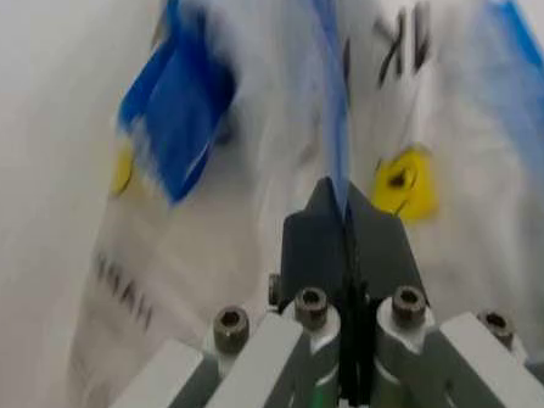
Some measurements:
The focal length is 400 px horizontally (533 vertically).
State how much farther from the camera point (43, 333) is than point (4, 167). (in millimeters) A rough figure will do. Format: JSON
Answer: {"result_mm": 58}
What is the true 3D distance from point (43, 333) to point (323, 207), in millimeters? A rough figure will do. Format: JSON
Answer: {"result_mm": 305}
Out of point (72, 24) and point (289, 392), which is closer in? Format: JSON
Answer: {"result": "point (289, 392)"}
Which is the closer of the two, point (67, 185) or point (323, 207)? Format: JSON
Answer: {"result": "point (323, 207)"}
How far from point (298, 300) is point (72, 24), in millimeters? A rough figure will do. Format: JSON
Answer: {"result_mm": 246}
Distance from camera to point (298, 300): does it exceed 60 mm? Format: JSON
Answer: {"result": true}
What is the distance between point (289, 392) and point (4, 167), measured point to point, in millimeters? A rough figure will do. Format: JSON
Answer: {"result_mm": 278}
